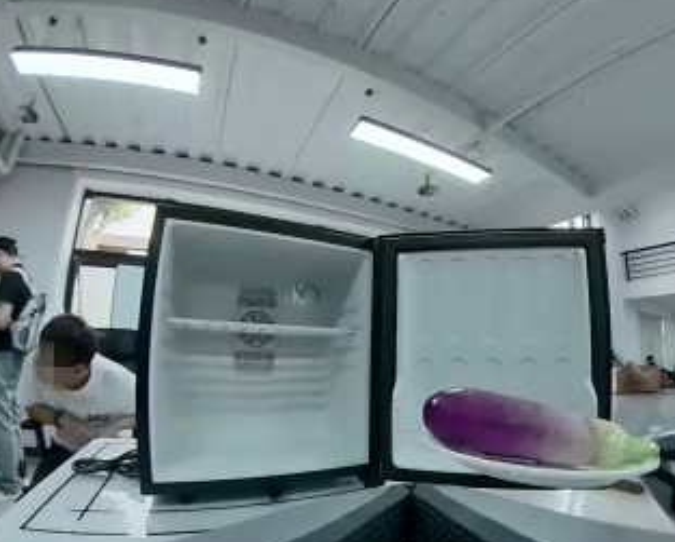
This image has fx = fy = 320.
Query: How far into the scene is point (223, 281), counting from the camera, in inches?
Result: around 29.0 in
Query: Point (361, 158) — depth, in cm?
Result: around 317.1 cm
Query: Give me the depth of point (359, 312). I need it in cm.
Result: around 65.7 cm
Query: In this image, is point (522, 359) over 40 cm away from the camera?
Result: yes
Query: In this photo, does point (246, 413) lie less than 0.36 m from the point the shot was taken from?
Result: no
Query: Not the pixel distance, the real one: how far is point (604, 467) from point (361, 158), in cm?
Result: around 327.1 cm
